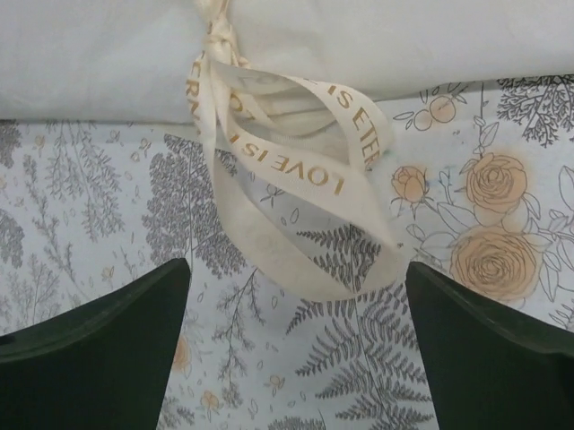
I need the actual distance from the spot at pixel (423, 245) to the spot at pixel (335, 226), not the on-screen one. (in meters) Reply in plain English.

The actual distance between the spot at pixel (423, 245) and the spot at pixel (335, 226) is close to 0.049 m.

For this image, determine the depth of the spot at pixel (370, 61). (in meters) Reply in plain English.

The z-distance from the camera to the spot at pixel (370, 61) is 0.170 m.

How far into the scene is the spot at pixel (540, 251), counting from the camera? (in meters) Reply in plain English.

The spot at pixel (540, 251) lies at roughly 0.173 m from the camera.

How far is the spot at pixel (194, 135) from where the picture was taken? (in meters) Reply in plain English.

The depth of the spot at pixel (194, 135) is 0.245 m.

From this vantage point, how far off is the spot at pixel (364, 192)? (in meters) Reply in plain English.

The z-distance from the camera to the spot at pixel (364, 192) is 0.166 m.

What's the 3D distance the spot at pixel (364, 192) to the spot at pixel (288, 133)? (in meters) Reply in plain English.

The spot at pixel (288, 133) lies at a distance from the spot at pixel (364, 192) of about 0.055 m.

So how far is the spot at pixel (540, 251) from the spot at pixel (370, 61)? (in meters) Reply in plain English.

The 3D distance between the spot at pixel (540, 251) and the spot at pixel (370, 61) comes to 0.118 m.

